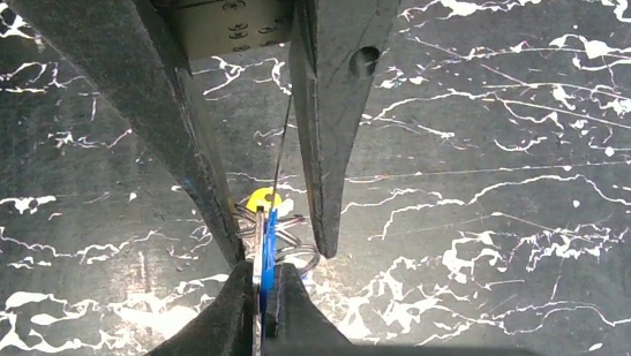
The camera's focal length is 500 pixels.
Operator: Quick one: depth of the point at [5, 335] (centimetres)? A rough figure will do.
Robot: 31cm.
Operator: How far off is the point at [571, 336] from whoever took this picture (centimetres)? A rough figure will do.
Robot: 35cm.
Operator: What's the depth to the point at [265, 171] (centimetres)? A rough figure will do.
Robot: 35cm.
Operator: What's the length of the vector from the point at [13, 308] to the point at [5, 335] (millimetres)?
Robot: 18mm.
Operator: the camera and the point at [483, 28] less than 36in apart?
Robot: Yes.
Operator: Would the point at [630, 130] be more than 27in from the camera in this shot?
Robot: No.
